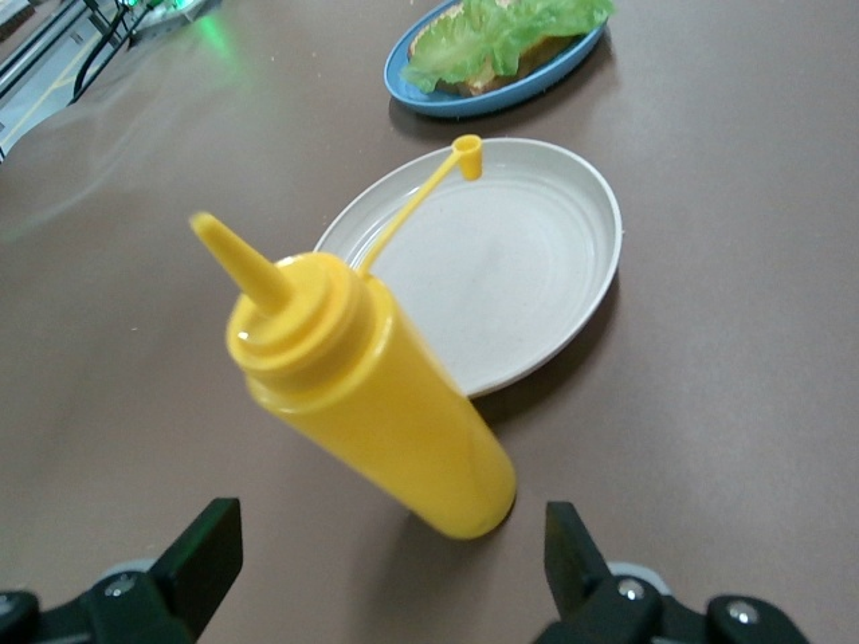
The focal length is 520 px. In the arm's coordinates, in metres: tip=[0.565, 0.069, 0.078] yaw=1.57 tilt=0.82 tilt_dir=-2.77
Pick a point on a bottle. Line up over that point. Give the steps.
Bottle: at (369, 391)
Going straight down, the gripper lands at: (477, 562)
Offset right in the image ≈ 0.015 m (measured in the arm's xy plane; from this camera angle, the point appears left of the landing spot)
Offset up in the image ≈ 0.016 m
Image right, in the arm's axes = (cos(yaw), sin(yaw)) = (cos(1.57), sin(1.57)) = (0.001, 1.000)
Image up, in the arm's axes = (-sin(yaw), cos(yaw)) = (-1.000, 0.001)
Move = offset right × image right + offset up × image up = 0.015 × (0.001, 1.000) + 0.016 × (-1.000, 0.001) = (-0.016, 0.015) m
Target = tip + move = (0.565, 0.069) + (-0.016, 0.015) = (0.549, 0.084) m
Length of the move = √((-0.016)² + 0.015²) = 0.022 m
Already lined up (within 0.02 m)? 0.022 ≥ 0.02, so no
